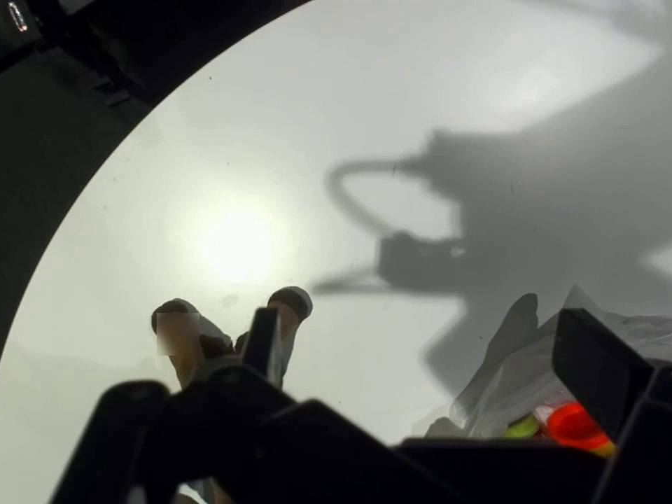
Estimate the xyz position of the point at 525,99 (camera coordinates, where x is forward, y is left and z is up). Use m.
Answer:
(0.412, -0.150, 0.121)

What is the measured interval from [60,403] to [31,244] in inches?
36.54

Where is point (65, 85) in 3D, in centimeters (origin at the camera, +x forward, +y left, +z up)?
(117.4, 62.4, 38.5)

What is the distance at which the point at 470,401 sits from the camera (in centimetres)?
42.2

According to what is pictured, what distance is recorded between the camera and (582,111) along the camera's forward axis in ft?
1.35

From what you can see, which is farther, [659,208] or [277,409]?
[659,208]

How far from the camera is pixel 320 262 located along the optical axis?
16.73 inches

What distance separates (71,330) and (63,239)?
0.08 meters

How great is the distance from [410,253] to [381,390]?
0.12 metres

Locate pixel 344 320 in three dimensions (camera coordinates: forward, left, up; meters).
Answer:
(0.428, -0.007, -0.057)

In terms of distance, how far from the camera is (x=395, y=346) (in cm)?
42.8

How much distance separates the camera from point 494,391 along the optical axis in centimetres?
39.3

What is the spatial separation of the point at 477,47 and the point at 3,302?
1266mm

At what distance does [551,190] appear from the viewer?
41.7cm

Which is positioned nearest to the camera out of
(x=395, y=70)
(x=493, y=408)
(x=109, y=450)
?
(x=109, y=450)

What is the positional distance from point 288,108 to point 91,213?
0.616 ft

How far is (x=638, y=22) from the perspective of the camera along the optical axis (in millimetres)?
407

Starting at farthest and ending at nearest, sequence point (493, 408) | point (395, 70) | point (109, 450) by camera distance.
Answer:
point (395, 70) → point (493, 408) → point (109, 450)

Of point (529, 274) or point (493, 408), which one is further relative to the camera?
point (529, 274)

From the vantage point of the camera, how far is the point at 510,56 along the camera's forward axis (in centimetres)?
41.0

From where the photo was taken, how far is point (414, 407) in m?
0.43

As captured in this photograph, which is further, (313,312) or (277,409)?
(313,312)

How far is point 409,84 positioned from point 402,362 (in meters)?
0.23
